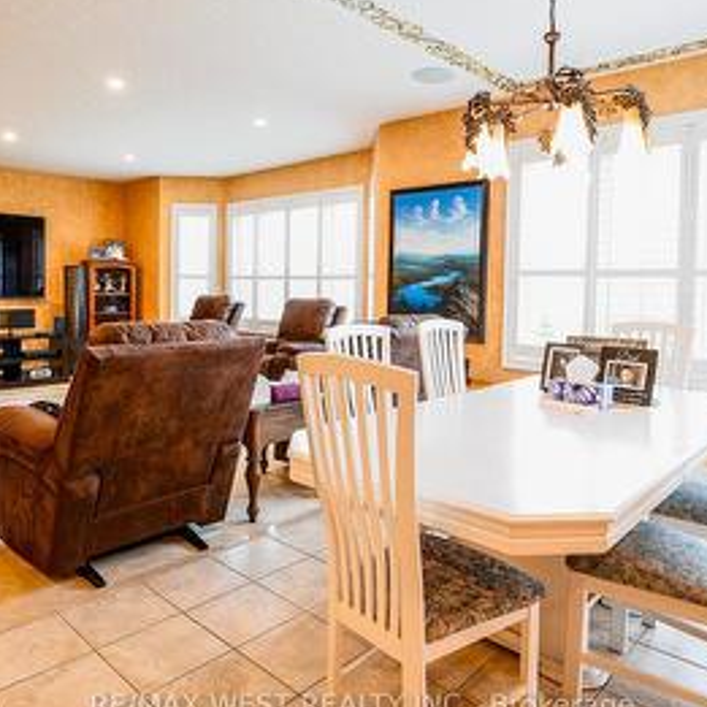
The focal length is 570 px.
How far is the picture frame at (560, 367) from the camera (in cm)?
241.2
